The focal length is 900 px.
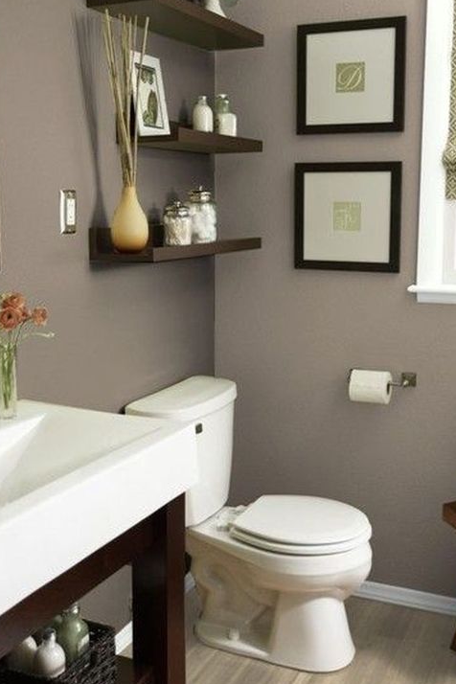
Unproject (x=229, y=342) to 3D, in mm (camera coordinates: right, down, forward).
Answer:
(5, 1, 3244)

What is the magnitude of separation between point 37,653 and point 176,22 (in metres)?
1.73

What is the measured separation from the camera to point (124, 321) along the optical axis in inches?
104

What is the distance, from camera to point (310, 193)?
120 inches

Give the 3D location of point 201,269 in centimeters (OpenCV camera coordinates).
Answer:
(-9, -25, 312)

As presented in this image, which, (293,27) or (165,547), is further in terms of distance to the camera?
(293,27)

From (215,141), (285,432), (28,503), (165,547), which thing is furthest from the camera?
(285,432)

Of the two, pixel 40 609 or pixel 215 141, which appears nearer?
pixel 40 609

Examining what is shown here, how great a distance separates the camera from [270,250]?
10.3 feet

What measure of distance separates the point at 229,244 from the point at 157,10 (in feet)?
2.47

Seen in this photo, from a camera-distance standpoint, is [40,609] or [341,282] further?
[341,282]

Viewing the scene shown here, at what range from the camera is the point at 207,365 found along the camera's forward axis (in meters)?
3.22

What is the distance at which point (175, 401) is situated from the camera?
273cm

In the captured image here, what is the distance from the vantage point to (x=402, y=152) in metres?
2.90

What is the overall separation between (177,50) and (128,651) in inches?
74.0

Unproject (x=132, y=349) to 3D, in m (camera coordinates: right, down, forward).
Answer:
(-0.29, 0.02, 2.70)

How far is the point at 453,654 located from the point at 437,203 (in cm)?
139

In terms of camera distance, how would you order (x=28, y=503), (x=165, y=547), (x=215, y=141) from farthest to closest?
(x=215, y=141) → (x=165, y=547) → (x=28, y=503)

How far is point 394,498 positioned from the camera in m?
3.06

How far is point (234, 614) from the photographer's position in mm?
2837

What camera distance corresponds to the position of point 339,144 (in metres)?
2.98

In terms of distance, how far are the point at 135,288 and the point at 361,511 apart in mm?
1110

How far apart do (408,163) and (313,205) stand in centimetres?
34
